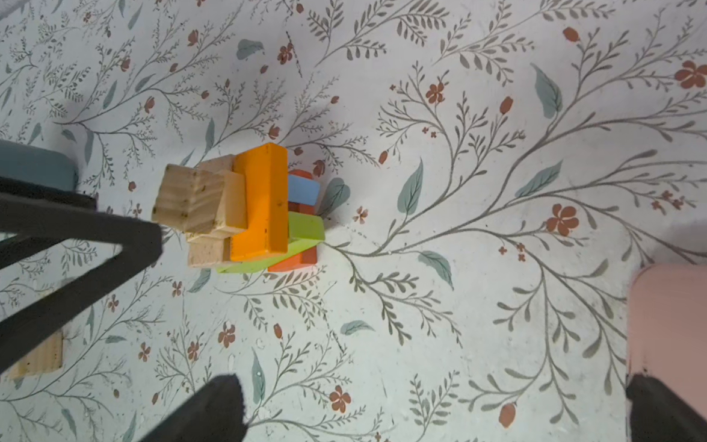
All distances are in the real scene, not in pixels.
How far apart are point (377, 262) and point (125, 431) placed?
255 mm

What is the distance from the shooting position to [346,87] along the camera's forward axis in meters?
0.29

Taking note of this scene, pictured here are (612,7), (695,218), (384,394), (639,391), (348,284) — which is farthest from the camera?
(348,284)

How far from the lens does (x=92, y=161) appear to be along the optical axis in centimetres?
47.3

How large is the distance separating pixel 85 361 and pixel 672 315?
0.46 m

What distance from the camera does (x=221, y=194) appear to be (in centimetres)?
22.9

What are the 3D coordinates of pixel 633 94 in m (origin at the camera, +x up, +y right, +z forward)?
(0.059, 0.140, 0.174)

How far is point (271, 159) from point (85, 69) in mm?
401

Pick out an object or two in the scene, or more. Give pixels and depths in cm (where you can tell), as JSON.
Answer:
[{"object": "grey-blue mug", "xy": [20, 165], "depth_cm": 44.6}, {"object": "plain wood block", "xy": [39, 357]}]

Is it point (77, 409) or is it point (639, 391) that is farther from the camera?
point (77, 409)

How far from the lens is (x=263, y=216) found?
0.756 feet

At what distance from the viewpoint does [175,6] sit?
1.409ft

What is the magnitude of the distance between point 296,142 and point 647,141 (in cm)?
23.0

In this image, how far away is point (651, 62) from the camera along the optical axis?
17.0cm

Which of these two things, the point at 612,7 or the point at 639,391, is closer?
the point at 639,391

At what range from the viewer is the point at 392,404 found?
0.786ft

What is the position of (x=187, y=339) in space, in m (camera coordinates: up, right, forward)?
(-0.080, -0.119, 0.349)

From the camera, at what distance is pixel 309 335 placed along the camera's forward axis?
280 mm
